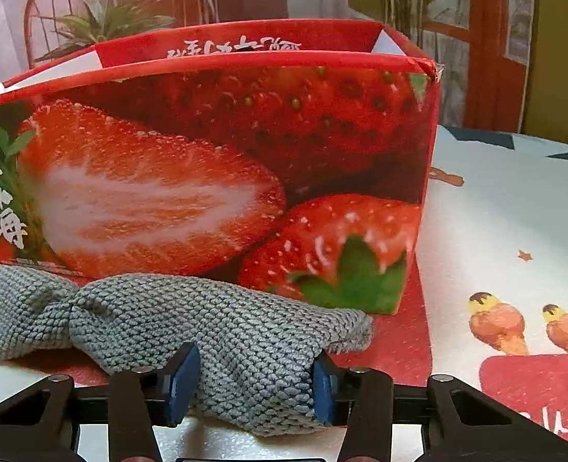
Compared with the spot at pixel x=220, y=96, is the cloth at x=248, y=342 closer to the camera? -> yes
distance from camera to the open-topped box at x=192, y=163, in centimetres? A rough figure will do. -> 17 centimeters
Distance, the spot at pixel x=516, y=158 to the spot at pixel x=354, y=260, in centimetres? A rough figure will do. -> 33 centimeters
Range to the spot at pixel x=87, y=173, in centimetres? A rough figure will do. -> 18 centimeters
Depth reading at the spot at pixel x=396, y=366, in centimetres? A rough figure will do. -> 17 centimeters
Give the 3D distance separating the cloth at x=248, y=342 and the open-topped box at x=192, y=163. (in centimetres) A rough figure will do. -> 9 centimeters
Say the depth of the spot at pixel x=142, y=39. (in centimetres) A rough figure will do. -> 35 centimeters
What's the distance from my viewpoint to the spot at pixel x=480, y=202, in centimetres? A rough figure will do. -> 30 centimeters
